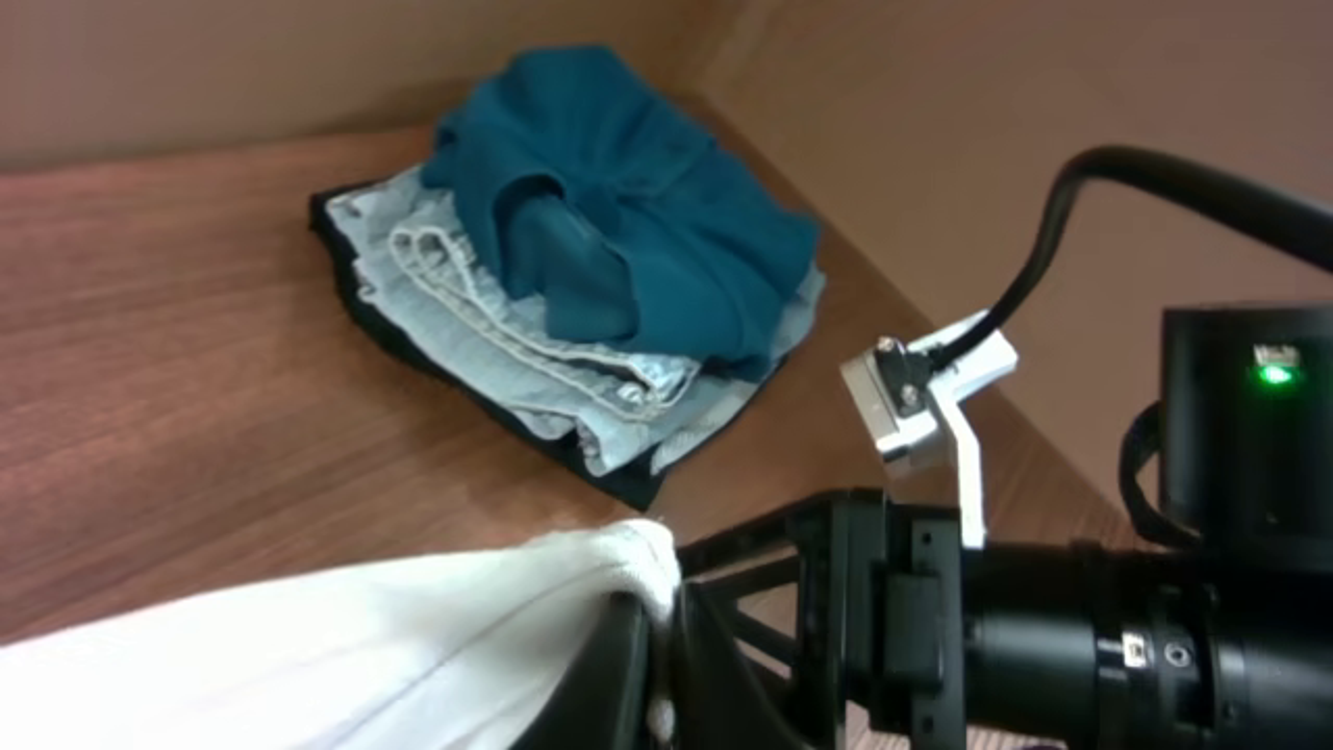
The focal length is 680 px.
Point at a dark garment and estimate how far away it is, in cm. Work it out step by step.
Pixel: (621, 219)
Endpoints: (469, 99), (769, 351)
Span in the image = √((769 - 469)² + (351 - 99)²) = 392 px
True span ≈ 22.3 cm
Distance from the camera = focal length · true span / span in the image = 680 · 22.3 / 392 = 38.7 cm
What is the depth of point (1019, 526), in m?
0.55
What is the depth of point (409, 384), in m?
0.38
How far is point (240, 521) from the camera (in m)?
0.30
